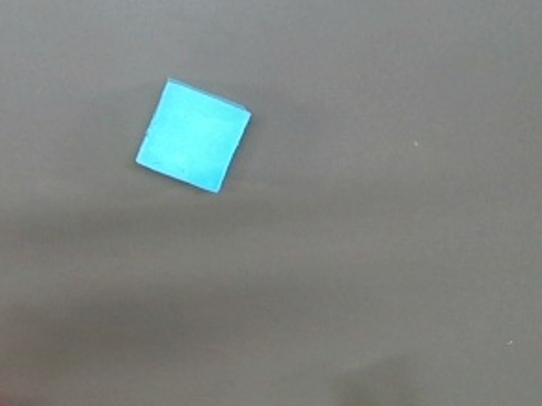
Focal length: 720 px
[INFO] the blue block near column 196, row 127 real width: 6.1 cm.
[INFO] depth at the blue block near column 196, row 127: 48.8 cm.
